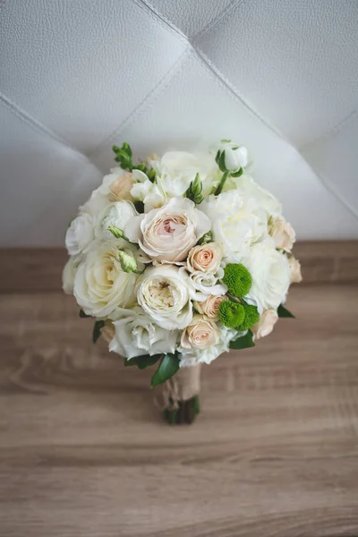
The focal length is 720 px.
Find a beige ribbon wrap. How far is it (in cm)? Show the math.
Position in the image: (180, 387)
Endpoints: (159, 407), (200, 366)
Apparent span = sqrt((200 - 159)^2 + (407 - 366)^2) = 58 px
True span: about 7.0 cm
Depth = focal length * true span / apparent span = 720 * 7.0 / 58 = 86.9 cm
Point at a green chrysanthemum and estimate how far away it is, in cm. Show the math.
Position in the image: (237, 279)
Endpoints: (231, 263), (243, 295)
Apparent span = sqrt((243 - 231)^2 + (295 - 263)^2) = 34 px
True span: about 3.3 cm
Depth = focal length * true span / apparent span = 720 * 3.3 / 34 = 69.9 cm
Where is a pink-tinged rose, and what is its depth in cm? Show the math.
Position in the image: (168, 230)
Endpoints: (130, 240), (208, 218)
Apparent span = sqrt((208 - 130)^2 + (240 - 218)^2) = 81 px
True span: about 7.6 cm
Depth = focal length * true span / apparent span = 720 * 7.6 / 81 = 67.6 cm
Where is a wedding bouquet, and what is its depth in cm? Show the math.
Position in the image: (181, 263)
Endpoints: (167, 416), (194, 153)
Apparent span = sqrt((194 - 167)^2 + (416 - 153)^2) = 264 px
True span: about 25.7 cm
Depth = focal length * true span / apparent span = 720 * 25.7 / 264 = 70.1 cm
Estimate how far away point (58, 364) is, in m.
0.966
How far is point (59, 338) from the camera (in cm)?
99.2
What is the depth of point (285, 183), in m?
0.881
